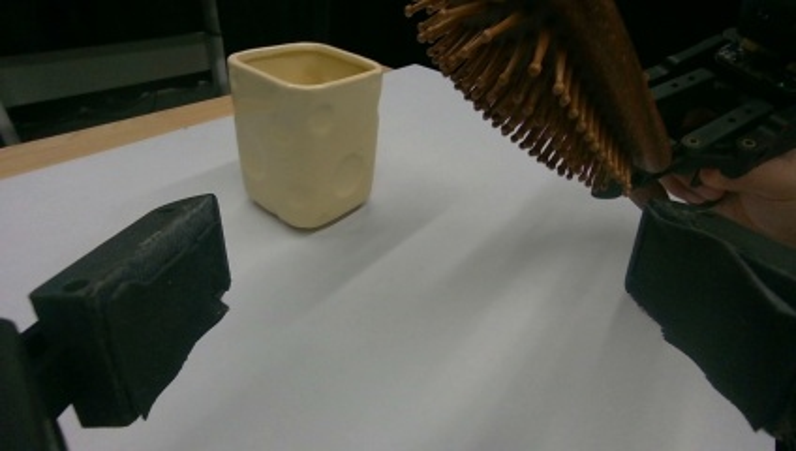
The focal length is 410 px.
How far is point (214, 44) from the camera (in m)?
1.629
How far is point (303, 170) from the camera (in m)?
0.265
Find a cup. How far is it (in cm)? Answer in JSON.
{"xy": [316, 115], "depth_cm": 24.4}
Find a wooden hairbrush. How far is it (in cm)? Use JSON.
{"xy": [586, 134], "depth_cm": 15.4}
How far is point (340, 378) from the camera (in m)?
0.213
